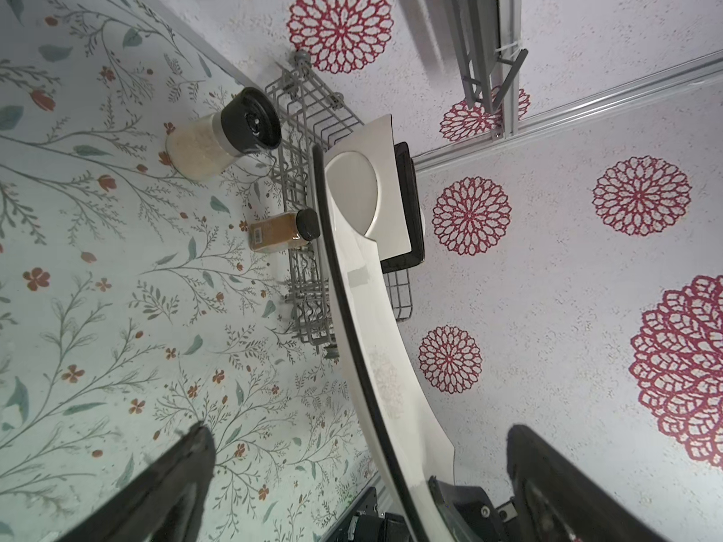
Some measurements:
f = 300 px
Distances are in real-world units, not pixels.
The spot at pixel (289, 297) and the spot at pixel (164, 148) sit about 27 cm from each other.
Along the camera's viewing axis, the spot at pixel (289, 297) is 53 cm out.
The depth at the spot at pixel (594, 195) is 72 cm.
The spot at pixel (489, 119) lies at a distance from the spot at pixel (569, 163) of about 22 cm.
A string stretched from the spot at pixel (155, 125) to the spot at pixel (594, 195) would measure 88 cm.
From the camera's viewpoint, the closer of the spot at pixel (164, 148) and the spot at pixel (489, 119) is the spot at pixel (164, 148).
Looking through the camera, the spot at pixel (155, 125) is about 36 cm away.
